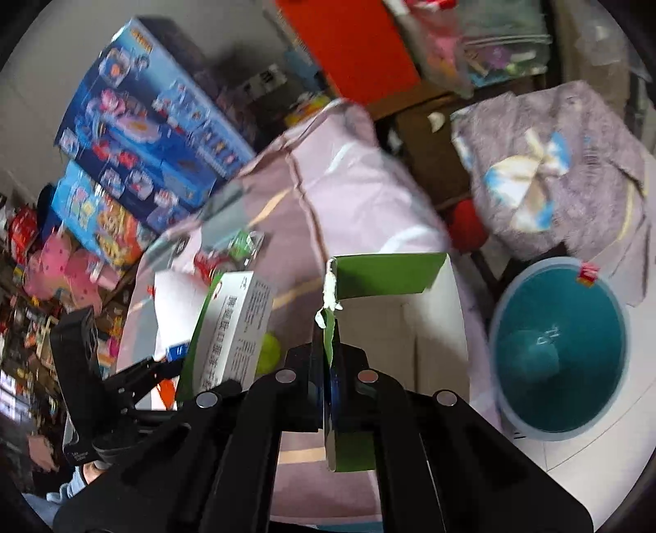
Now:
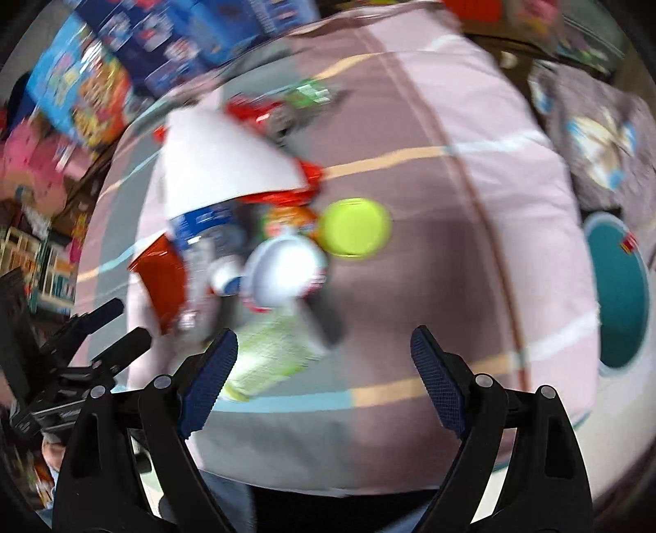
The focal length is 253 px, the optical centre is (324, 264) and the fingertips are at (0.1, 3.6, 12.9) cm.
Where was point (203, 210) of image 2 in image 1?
[180, 346]
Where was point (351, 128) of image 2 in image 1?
[269, 270]
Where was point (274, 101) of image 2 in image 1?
[216, 260]
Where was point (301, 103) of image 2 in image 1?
[237, 255]
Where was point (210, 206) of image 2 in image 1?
[183, 344]
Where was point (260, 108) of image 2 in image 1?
[210, 264]
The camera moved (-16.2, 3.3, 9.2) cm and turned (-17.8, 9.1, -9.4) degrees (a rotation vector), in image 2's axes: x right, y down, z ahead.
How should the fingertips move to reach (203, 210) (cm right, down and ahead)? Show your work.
In image 1: (180, 346)
Lens distortion: too large to triangulate
Estimated depth ~ 19.4 cm
Right of the camera ~ -10.3 cm
Down from the camera ~ -4.6 cm
Offset = (right, down, depth) - fingertips = (-10.3, -4.6, 19.4) - (0.1, 3.6, 12.9) = (-10.4, -8.2, 6.5) cm
Between the fingers? no
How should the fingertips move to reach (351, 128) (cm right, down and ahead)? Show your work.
In image 1: (269, 270)
Lens distortion: significant, but it mostly cancels in the depth
With the camera's turn undone = (269, 270) rotated by (17.8, -9.1, 9.4) degrees = (228, 174)
Shift in x = 228 - 351 = -123 px
Pixels from centre = 228 - 324 = -96 px
Depth = (focal length * move right - pixels from centre * move ahead) / shift = (253 * (-16.2) - (-96) * 9.2) / (-123) = (-4098.6 - (-883.2)) / (-123) = -3215.4 / (-123) = 26.1 cm
Right of the camera ~ 3.1 cm
Down from the camera ~ -15.7 cm
Offset = (right, down, depth) - fingertips = (3.1, -15.7, 26.1) - (0.1, 3.6, 12.9) = (3.0, -19.3, 13.2) cm
Between the fingers? no
